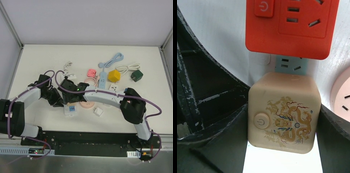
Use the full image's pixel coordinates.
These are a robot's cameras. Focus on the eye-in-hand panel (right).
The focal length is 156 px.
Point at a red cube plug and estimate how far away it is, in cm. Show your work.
Pixel: (291, 27)
Edges: (245, 28), (333, 30)
Span in pixels = sqrt((333 - 245)**2 + (30 - 28)**2) = 88 px
True span ~ 6.5 cm
Depth = focal length * true span / span in pixels = 156 * 6.5 / 88 = 11.5 cm
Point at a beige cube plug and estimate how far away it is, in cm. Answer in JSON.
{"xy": [284, 111], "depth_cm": 12.0}
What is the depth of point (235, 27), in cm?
19.6
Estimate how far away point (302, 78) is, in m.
0.158
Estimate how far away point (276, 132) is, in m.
0.124
